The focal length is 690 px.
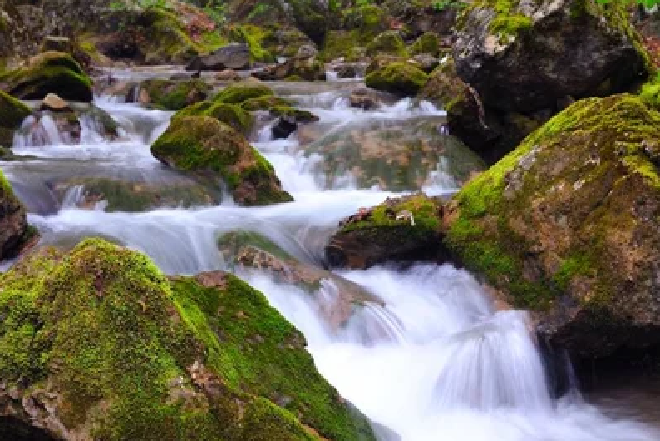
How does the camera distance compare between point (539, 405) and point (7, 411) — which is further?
point (539, 405)

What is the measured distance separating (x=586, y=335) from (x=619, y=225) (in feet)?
2.80

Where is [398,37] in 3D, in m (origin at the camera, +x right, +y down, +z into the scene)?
(1.83, -4.86, 18.55)

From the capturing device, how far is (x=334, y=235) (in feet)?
22.6

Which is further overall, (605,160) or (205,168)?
(205,168)

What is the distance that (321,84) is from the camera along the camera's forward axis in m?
15.6

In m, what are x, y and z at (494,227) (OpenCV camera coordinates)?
(1.43, 0.06, 5.95)

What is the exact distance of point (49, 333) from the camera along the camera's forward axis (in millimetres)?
3347

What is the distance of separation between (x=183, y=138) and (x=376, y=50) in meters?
10.6

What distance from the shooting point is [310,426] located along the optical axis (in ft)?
12.0

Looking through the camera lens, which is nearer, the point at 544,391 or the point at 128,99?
the point at 544,391

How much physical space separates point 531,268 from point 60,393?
3682 mm

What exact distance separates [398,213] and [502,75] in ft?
10.9

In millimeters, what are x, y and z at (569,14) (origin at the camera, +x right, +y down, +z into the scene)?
(2913, -2507, 8328)

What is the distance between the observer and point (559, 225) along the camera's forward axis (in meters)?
5.41

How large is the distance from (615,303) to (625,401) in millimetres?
788

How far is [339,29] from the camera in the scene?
2141 centimetres

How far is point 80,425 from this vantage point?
10.4 ft

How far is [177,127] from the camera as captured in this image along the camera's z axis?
9.14 m

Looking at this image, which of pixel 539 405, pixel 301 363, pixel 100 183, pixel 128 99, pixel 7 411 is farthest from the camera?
pixel 128 99

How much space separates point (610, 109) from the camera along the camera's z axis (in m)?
5.76

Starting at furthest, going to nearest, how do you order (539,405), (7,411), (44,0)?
(44,0) → (539,405) → (7,411)

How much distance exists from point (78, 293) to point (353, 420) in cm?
167
